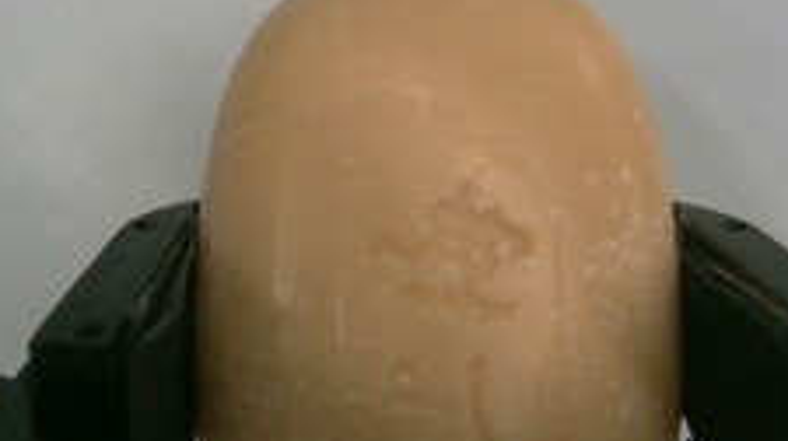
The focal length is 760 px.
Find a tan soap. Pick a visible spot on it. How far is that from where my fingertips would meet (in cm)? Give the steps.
Where the fingertips would meet: at (426, 257), depth ≈ 11.2 cm
Tan soap: at (436, 260), depth ≈ 7.5 cm
Forward = object depth − fingertip depth = 7.5 − 11.2 = -3.7 cm
Right of the fingertips ≈ -0.2 cm
Down from the fingertips ≈ -0.2 cm
Total distance = √(forward² + right² + down²) = √((-3.7)² + (-0.2)² + (-0.2)²) = 3.7 cm
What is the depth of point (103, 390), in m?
0.067
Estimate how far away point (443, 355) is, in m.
0.074
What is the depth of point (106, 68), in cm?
15.2
